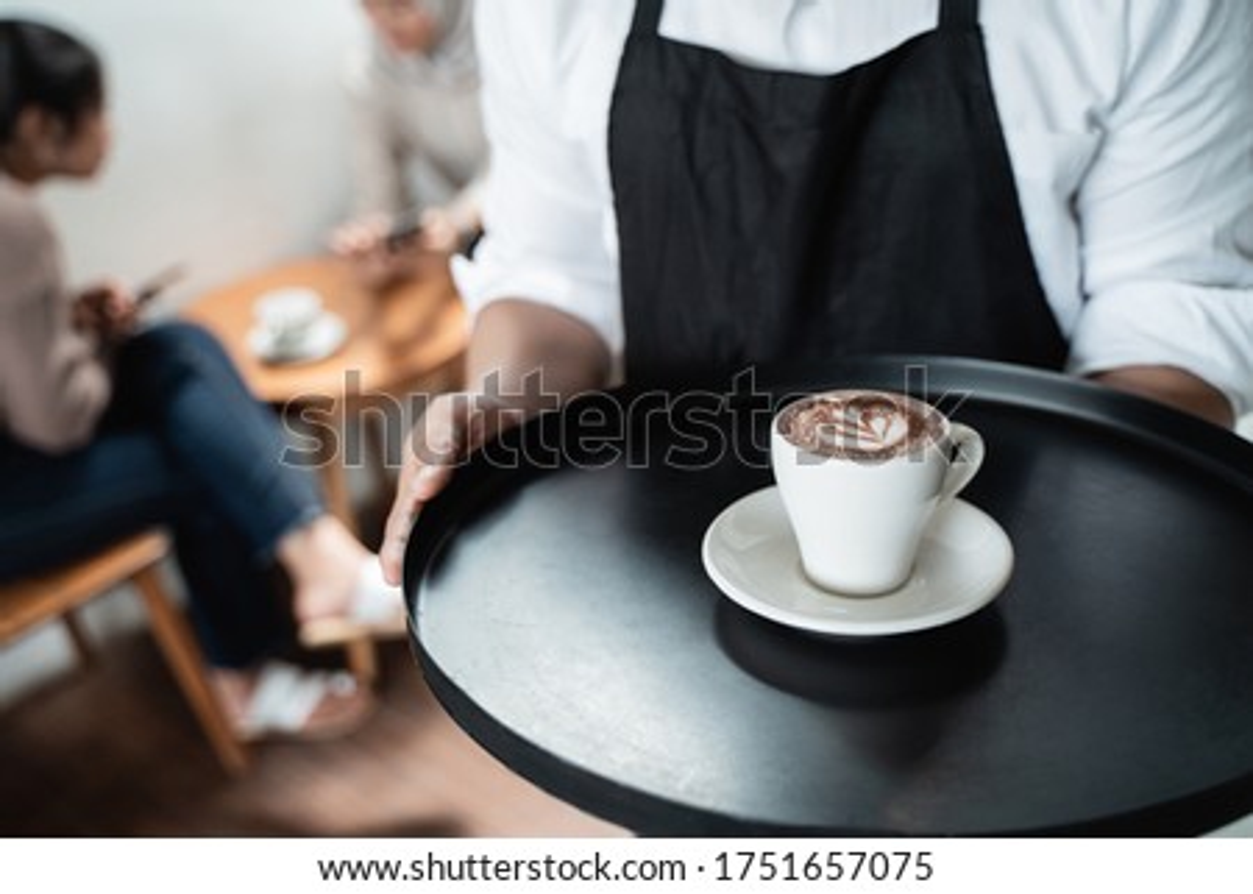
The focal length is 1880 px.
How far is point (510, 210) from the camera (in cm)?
113.2
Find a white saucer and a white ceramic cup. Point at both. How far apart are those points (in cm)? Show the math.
White saucer: pixel (811, 608), depth ≈ 90.0 cm
White ceramic cup: pixel (870, 499), depth ≈ 89.0 cm
Offset in the image plane ≈ 5.9 cm
Depth offset = 90.0 - 89.0 = 1.0 cm
Straight-line distance = √(offset in the image plane² + depth offset²) = √(5.9² + 1.0²) = 6.0 cm
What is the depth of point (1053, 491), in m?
0.96
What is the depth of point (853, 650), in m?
0.89
